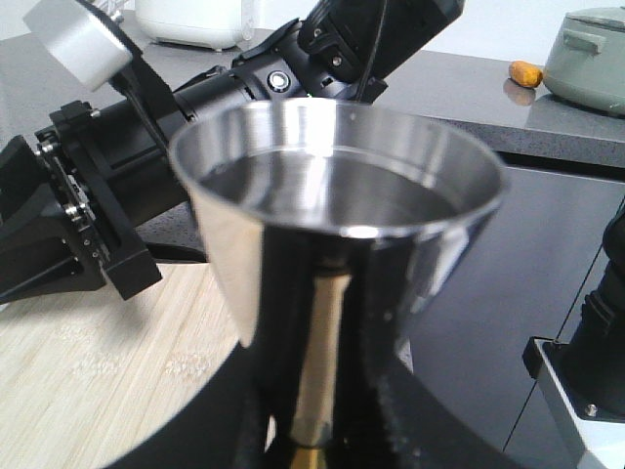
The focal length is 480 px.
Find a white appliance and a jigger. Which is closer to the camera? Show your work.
White appliance: pixel (218, 24), depth ≈ 88.4 cm
Jigger: pixel (339, 210), depth ≈ 11.5 cm
Depths: 11.5 < 88.4
Answer: jigger
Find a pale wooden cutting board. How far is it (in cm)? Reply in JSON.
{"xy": [99, 368], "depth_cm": 22.3}
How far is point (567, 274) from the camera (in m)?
0.769
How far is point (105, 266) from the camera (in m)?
0.202
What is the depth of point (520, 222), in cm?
74.1
